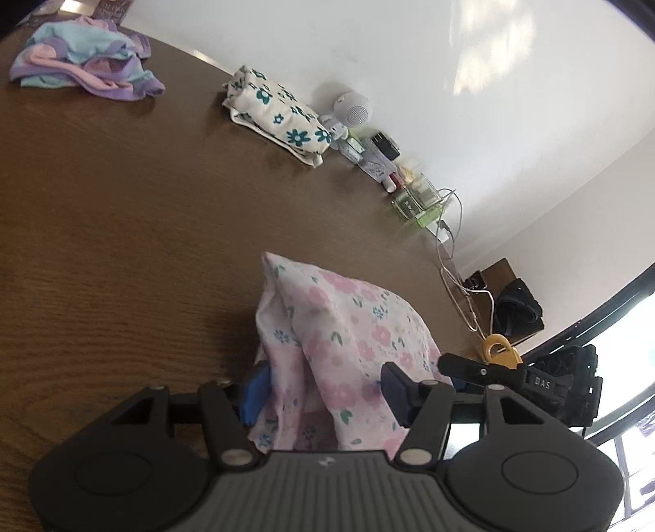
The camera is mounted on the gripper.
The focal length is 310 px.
By my estimate, the pink flowered cloth at (339, 347) is 5.6 in from the camera.
Of the spot at pixel (528, 199) and the brown tabletop at (123, 245), the camera is closer to the brown tabletop at (123, 245).
The spot at pixel (557, 140) lies at roughly 32.8 in from the camera.
Looking through the camera, the spot at pixel (136, 259) is about 5.9 in away.
The actual distance between the brown tabletop at (123, 245) and the spot at pixel (136, 259) is close to 0.5 in.
Looking at the spot at pixel (522, 296) and the spot at pixel (167, 287), the one further back is the spot at pixel (522, 296).
